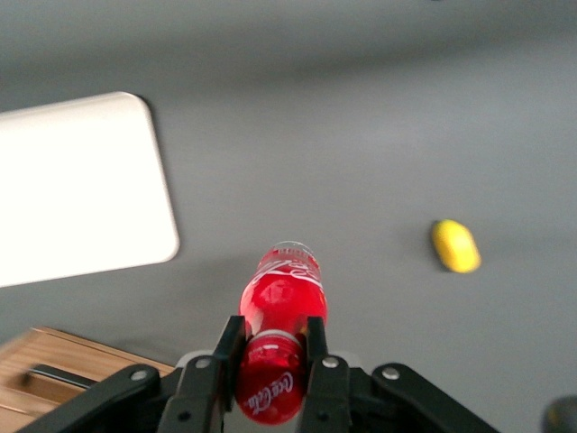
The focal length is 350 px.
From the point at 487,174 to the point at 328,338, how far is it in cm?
37.1

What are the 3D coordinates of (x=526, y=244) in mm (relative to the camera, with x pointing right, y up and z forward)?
(383, -44, 563)

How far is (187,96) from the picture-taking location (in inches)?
20.66

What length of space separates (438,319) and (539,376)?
8.42 inches

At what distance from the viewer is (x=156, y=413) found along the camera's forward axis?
0.264 ft

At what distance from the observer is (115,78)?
20.47 inches

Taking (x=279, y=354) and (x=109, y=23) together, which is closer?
(x=279, y=354)

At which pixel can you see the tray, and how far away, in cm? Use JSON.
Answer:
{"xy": [81, 190], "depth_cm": 54.6}

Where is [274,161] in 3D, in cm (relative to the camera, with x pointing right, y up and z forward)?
(-2.8, 8.7, 54.1)

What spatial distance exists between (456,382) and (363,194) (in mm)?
375

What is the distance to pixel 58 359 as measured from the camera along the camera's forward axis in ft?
1.728

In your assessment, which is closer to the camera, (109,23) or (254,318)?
(254,318)

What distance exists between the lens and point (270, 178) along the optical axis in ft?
1.789

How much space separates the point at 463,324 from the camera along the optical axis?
58.6 cm

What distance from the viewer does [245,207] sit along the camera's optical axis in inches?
21.76

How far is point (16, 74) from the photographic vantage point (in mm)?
519

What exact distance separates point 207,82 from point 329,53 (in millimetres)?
187

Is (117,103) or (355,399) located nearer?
(355,399)
